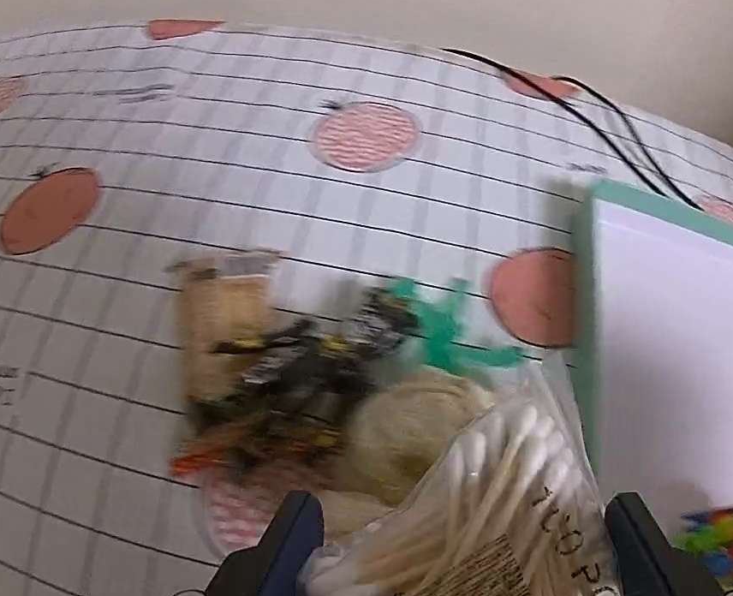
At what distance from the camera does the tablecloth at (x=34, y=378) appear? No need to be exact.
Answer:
Roughly 22 cm.
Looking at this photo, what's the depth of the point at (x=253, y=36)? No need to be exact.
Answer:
Roughly 37 cm.
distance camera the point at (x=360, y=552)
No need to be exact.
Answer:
Roughly 10 cm.
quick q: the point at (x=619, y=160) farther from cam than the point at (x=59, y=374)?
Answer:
Yes.
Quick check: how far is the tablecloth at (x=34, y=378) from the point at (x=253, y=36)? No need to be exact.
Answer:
Roughly 29 cm.
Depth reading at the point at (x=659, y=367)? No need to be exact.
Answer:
Roughly 24 cm.
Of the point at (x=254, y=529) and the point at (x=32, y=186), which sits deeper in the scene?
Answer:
The point at (x=32, y=186).
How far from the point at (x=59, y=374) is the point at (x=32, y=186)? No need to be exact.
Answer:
Roughly 14 cm.
